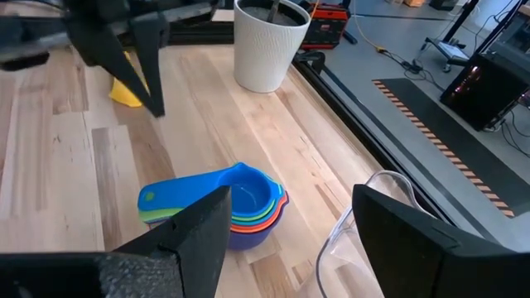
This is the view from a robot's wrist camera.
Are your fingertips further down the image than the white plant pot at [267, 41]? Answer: Yes.
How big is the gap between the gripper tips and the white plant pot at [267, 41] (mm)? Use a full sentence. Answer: The gap between the jaw tips and the white plant pot is about 372 millimetres.
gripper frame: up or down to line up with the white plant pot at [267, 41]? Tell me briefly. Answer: It's up.
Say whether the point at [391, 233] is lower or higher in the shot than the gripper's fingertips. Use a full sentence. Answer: In the shot, the point at [391, 233] appears lower than the gripper's fingertips.
